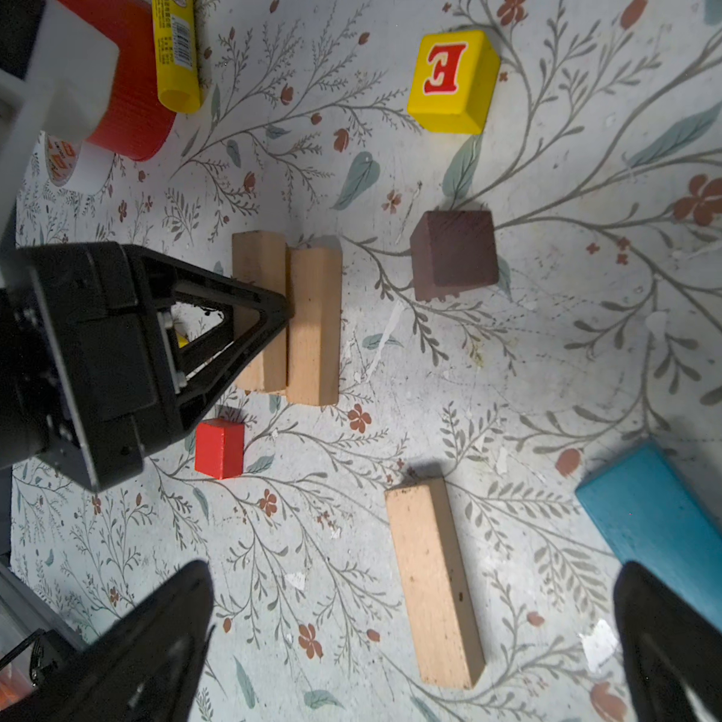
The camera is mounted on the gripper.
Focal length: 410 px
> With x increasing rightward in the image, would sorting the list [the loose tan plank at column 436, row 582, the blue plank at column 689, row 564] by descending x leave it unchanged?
no
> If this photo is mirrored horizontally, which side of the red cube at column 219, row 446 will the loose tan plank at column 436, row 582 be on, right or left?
left
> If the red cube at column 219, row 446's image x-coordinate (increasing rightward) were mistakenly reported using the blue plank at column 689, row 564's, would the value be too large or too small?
too large
